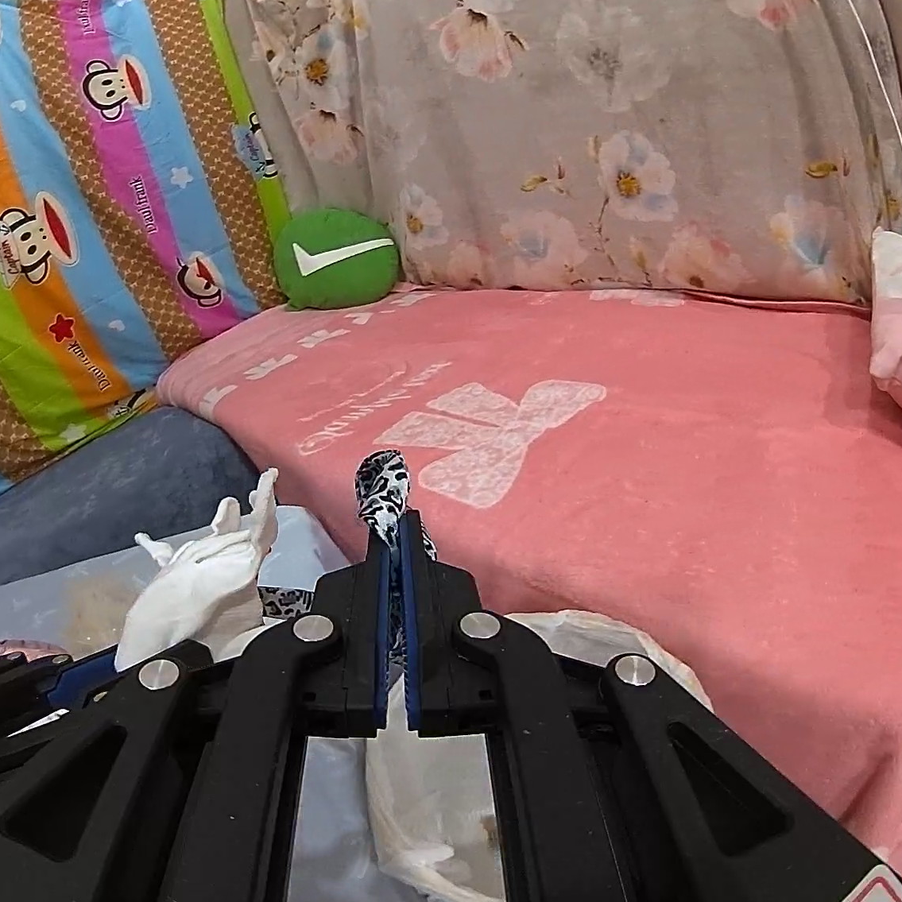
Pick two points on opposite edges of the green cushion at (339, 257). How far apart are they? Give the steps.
Physical size ~ 35.1 cm
Edge pixels: (275, 259), (399, 257)
Apparent size = sqrt((399 - 275)**2 + (259 - 257)**2) = 124 px
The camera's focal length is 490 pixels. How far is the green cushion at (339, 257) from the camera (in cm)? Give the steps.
Distance = focal length * physical size / apparent size = 490 * 35.1 / 124 = 138.7 cm
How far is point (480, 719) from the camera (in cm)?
6.8
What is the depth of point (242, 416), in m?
0.84
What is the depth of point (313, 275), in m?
1.30
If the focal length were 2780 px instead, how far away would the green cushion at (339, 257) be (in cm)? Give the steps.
Distance = focal length * physical size / apparent size = 2780 * 35.1 / 124 = 786.9 cm
